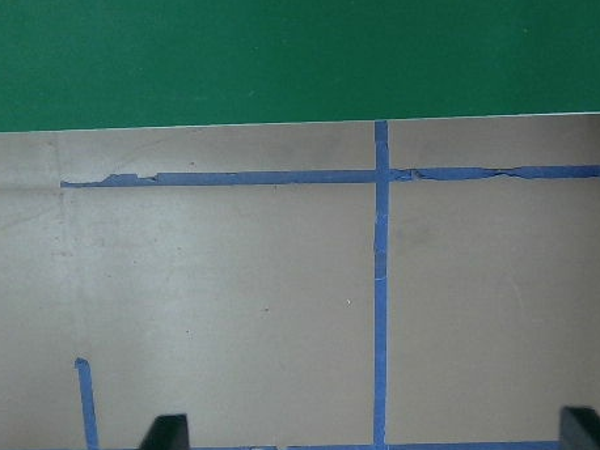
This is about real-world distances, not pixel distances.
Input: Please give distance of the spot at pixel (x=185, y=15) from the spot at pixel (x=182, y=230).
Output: 174 mm
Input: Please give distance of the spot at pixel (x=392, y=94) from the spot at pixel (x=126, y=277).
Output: 260 mm
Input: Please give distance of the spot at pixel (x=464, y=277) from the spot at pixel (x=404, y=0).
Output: 226 mm
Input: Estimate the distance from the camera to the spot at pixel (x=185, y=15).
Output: 375 mm
